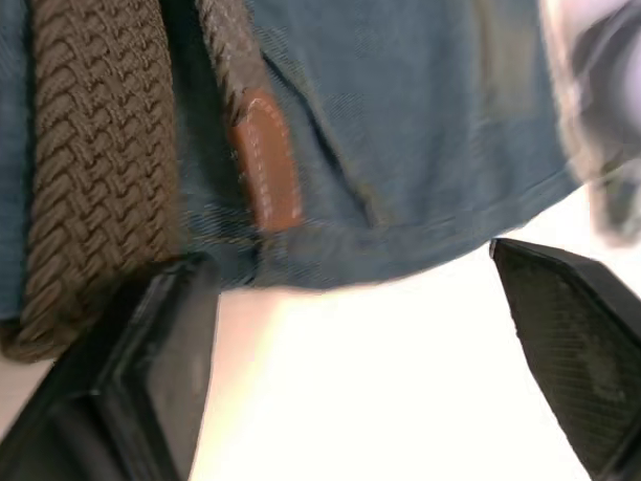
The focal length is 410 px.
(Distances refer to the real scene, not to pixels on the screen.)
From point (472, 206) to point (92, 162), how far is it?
209 millimetres

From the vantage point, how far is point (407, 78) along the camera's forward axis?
7.95 inches

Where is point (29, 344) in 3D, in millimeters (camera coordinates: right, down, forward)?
(-51, 18, 72)

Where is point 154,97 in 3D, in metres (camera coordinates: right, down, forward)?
(-0.037, -0.031, 0.091)

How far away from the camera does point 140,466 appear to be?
60 mm

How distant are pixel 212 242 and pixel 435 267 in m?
0.140

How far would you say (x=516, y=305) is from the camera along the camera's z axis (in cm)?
9.1

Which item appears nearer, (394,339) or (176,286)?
(176,286)

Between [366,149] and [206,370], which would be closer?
[206,370]

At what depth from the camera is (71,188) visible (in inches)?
2.96

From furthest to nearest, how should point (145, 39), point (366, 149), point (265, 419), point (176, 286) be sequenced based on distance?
point (366, 149), point (265, 419), point (145, 39), point (176, 286)

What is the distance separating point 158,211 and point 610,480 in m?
0.094

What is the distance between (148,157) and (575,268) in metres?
0.085

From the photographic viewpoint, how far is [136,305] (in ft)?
0.207

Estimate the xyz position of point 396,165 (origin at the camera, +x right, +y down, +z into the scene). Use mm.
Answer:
(35, -35, 192)

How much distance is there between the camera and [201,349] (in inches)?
3.11

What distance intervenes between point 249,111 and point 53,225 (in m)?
0.049

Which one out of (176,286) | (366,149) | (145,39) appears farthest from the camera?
(366,149)

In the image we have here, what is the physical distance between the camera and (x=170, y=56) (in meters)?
0.100

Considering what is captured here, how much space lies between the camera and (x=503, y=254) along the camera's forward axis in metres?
0.097

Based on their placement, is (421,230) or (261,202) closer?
(261,202)

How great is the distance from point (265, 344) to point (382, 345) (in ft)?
0.220

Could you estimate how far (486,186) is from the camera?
0.256 m
